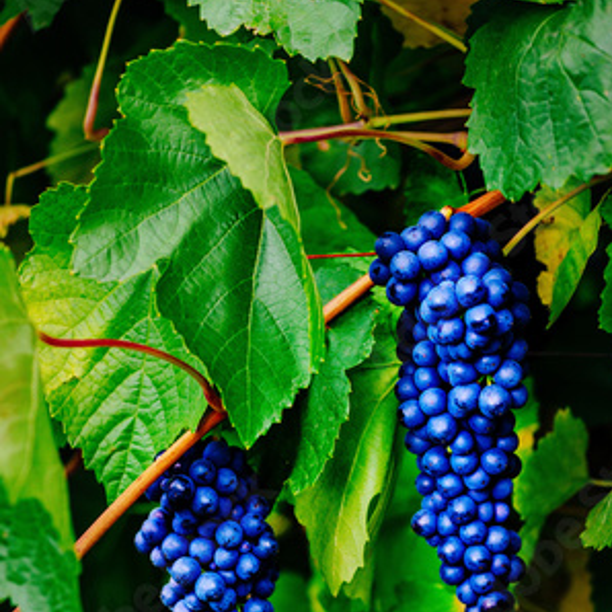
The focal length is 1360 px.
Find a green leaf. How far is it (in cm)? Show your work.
Position in the image: (206, 231)
Edges: (144, 58), (268, 424)
Size in pixels = √((268 − 144)² + (424 − 58)²) = 386 px
Physical size ≈ 16.8 cm
Distance from the camera = focal length × physical size ÷ size in pixels = 1360 × 16.8 ÷ 386 = 59.2 cm
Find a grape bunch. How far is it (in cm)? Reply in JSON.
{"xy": [461, 397], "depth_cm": 55.3}
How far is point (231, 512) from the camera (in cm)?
61.4
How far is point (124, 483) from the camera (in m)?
0.62
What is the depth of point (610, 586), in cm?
76.8
